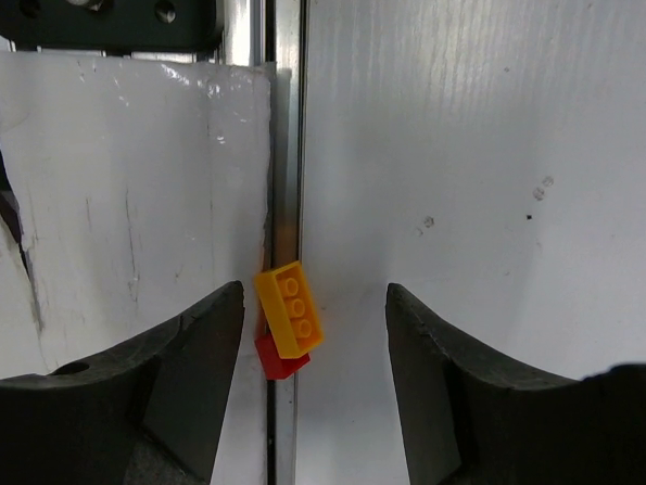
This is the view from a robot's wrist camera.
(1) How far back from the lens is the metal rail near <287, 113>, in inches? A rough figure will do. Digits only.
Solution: 6
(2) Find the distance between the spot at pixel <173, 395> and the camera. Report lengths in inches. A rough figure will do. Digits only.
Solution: 3
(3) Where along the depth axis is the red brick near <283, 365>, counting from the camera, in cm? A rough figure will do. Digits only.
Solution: 16
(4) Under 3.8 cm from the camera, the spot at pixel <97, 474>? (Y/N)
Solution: N
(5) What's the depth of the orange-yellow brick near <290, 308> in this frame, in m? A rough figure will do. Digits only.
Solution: 0.15
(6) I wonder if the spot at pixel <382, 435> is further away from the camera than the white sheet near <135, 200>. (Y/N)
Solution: Y
